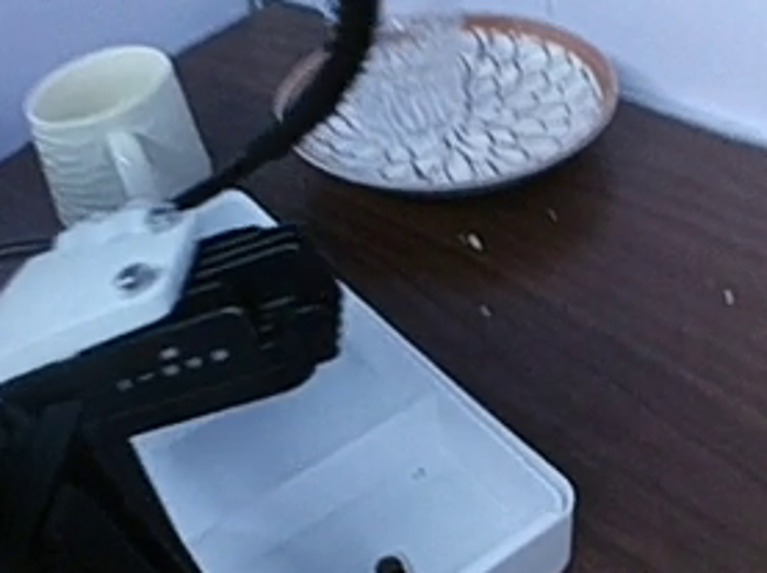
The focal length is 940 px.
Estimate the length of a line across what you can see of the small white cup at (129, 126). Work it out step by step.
True span ≈ 8.9 cm
Edge pixels: (41, 156), (185, 108)
Apparent span = sqrt((185 - 41)^2 + (156 - 108)^2) = 152 px
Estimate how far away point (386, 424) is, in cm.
39.7
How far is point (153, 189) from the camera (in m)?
0.500
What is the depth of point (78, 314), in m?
0.173
